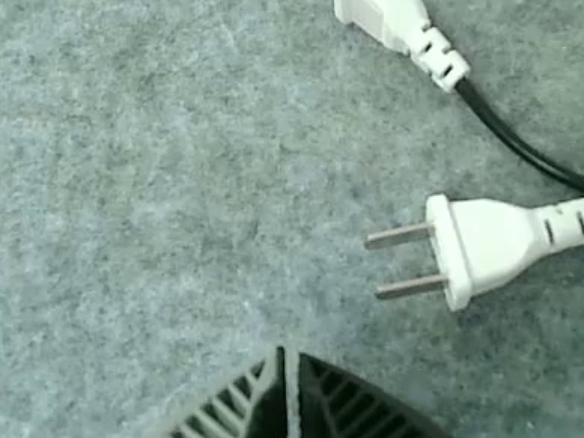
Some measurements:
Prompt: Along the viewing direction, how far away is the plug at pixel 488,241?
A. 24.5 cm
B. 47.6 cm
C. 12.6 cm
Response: C

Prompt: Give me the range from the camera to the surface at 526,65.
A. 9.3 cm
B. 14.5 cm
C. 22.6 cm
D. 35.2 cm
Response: B

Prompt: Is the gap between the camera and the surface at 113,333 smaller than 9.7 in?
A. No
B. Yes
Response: B

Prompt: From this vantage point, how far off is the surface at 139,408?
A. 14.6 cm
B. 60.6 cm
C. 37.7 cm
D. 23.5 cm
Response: A

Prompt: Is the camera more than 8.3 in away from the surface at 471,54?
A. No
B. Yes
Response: A

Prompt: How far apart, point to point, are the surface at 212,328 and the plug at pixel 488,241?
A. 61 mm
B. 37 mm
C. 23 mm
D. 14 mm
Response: A

